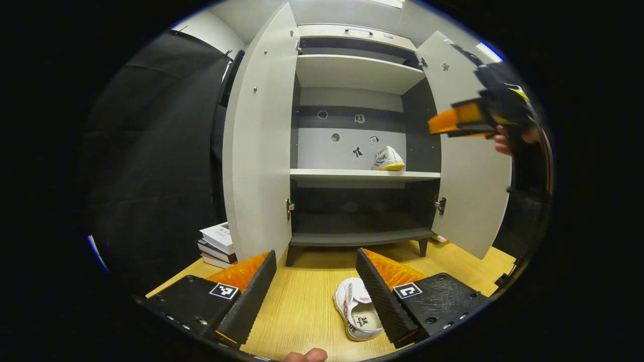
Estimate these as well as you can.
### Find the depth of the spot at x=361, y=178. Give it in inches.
20.3 in

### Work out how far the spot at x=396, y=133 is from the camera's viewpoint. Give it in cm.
72.0 cm

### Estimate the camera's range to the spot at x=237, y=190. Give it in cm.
18.7 cm

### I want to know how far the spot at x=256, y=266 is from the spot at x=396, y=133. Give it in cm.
83.5 cm

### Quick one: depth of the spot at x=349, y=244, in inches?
16.4 in

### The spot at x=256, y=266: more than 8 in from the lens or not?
No

